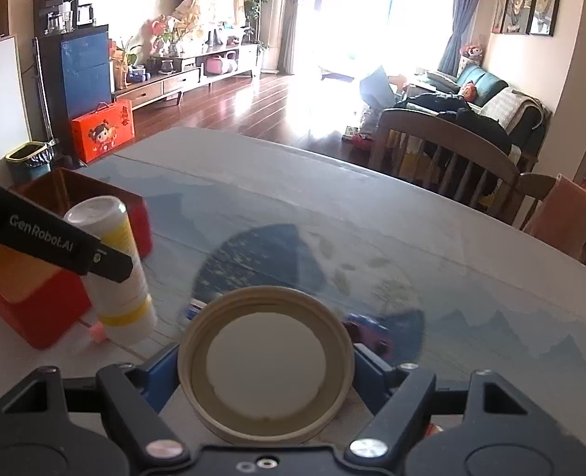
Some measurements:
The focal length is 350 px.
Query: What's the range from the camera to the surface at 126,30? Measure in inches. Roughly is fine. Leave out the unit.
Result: 92
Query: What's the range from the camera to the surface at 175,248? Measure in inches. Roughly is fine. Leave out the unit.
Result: 15
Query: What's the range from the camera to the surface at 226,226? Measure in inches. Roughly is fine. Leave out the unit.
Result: 17
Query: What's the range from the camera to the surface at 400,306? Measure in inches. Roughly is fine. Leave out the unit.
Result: 14
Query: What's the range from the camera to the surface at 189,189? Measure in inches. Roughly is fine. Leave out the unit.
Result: 19
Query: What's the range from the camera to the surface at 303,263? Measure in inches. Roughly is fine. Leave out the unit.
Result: 16
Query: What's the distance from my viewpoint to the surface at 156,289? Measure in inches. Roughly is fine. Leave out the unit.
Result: 13
